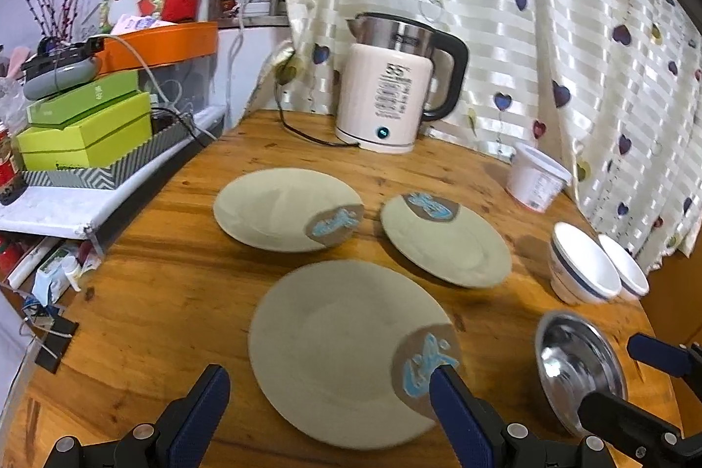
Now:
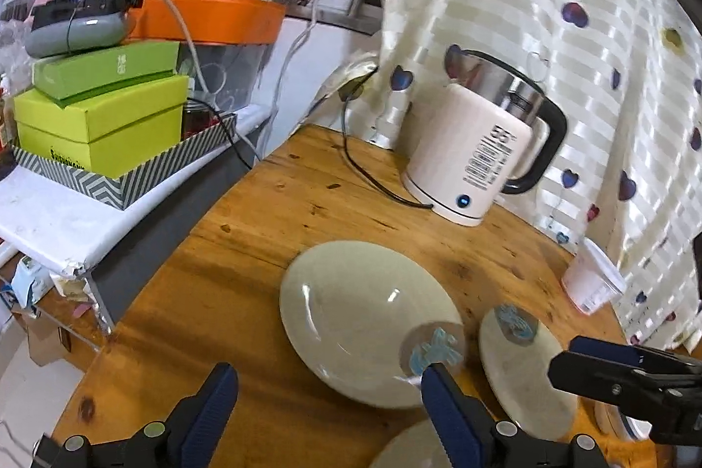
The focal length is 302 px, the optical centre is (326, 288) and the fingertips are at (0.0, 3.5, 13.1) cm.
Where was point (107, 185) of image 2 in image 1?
[102, 173]
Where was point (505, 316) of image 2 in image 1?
[417, 201]
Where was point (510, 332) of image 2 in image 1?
[423, 212]
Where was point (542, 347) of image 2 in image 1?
[464, 224]
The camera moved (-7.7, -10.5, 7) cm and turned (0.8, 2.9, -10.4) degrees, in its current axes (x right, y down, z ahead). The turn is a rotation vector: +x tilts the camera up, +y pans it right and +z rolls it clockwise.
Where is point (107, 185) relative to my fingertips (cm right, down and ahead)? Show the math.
Same point in image 1: (102, 173)
Lens distortion: too large to triangulate
Depth by eye ~ 21.7 cm
Right of the camera ~ -20.7 cm
Down from the camera ~ -9.7 cm
Offset = (right, down, depth) - fingertips = (-20.7, -9.7, 21.7) - (0.0, 3.5, 13.1) = (-20.7, -13.2, 8.6) cm
Would closing now pinch that exact spot? no
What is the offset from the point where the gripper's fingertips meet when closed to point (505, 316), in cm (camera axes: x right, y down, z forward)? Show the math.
Same point in image 1: (417, 201)
Lens distortion: too large to triangulate
Depth by eye ~ 26.6 cm
Right of the camera ~ 18.1 cm
Down from the camera ~ 2.9 cm
Offset = (right, down, depth) - fingertips = (18.1, 2.9, 26.6) - (0.0, 3.5, 13.1) = (18.1, -0.6, 13.5) cm
Would closing now pinch that exact spot? no
